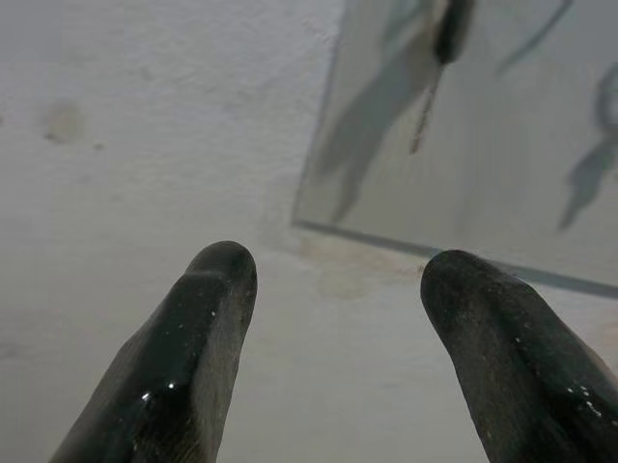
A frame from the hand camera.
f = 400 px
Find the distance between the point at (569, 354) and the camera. Looks like 0.061 meters.
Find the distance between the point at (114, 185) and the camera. Looks like 0.263 meters.
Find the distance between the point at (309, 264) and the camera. Looks like 0.287 meters.
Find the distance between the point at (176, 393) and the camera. Looks like 0.056 meters.
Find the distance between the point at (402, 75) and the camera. Looks like 0.223 meters.
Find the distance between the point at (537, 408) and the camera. Looks like 0.060 meters.
